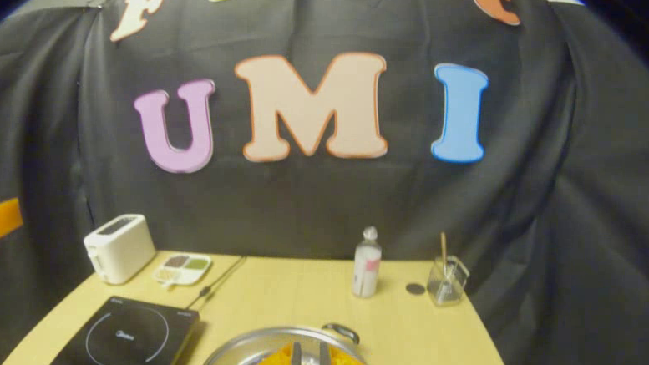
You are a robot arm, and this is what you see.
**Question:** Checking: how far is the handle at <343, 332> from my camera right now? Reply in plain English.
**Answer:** Roughly 400 mm.

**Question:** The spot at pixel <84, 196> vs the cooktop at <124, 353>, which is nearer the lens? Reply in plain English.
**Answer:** The cooktop at <124, 353> is closest.

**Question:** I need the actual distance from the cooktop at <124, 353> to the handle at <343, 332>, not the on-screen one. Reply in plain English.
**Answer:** That's roughly 432 mm.

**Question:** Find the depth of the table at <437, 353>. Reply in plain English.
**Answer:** It's roughly 385 mm from the lens.

